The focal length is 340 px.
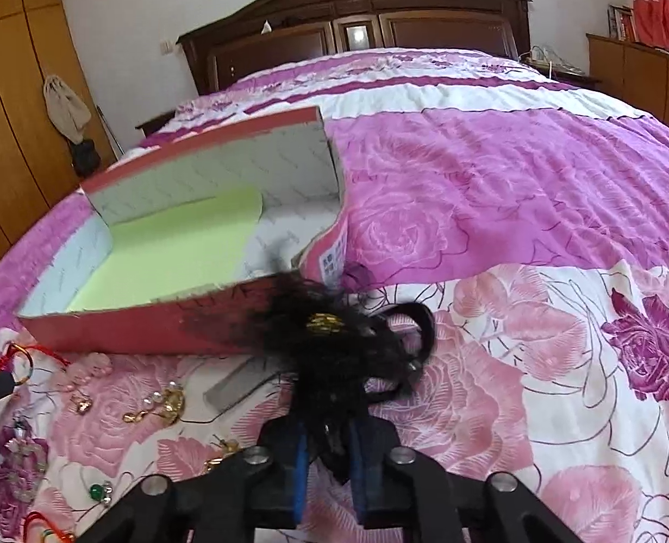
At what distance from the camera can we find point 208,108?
3.841 feet

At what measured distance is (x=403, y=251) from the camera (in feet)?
0.69

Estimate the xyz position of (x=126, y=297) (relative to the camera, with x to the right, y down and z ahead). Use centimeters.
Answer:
(-17.5, 1.8, 24.2)

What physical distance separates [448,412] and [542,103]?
659 millimetres

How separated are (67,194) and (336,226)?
236.9cm

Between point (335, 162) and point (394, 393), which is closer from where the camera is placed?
point (394, 393)

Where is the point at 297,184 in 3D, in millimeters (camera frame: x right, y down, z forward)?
(-31, -75, 277)

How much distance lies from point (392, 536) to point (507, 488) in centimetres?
5.6

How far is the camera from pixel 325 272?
0.523 feet

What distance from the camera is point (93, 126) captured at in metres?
1.79

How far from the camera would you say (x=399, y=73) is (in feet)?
2.97

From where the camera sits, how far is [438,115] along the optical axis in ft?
1.47

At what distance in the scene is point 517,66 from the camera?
1045 mm

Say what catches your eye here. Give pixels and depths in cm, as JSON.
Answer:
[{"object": "dark headboard", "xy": [357, 23], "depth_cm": 144.2}, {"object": "grey card", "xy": [243, 382], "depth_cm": 15.9}]

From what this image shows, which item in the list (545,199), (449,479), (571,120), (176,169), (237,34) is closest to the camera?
(449,479)

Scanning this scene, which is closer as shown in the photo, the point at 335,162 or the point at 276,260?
the point at 276,260

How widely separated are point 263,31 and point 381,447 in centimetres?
208.4

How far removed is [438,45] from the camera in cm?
143.7
